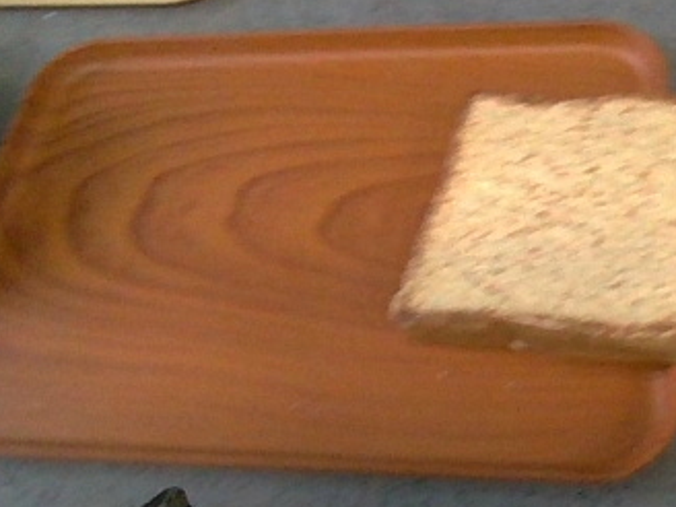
From this vantage point, how far off is the point at (58, 347)?
A. 35.3 centimetres
B. 78.3 centimetres
C. 52.6 centimetres
D. 23.7 centimetres
A
Measure the straight-line distance from the point at (275, 386) to the point at (145, 48).
A. 11.4 centimetres
B. 21.2 centimetres
C. 73.7 centimetres
D. 39.6 centimetres
B
Please report the distance between the lens and the point at (411, 108).
A. 59.5 centimetres
B. 38.8 centimetres
B
Compute the depth of the point at (275, 386) in camera coordinates.
A. 60.2 centimetres
B. 31.8 centimetres
B
What is the depth value of the point at (384, 260)?
A. 20.5 centimetres
B. 34.1 centimetres
B
Judge whether the point at (207, 11) lies more than 70 centimetres away from the camera.
A. No
B. Yes
A
I need the actual distance from the point at (411, 108) to the point at (40, 388), not the on-screen one.
A. 30.3 centimetres
B. 19.9 centimetres
B
What's the as-the-crow-flies distance from the point at (207, 11) to the point at (384, 260)?
A. 12.0 centimetres
B. 19.9 centimetres
B
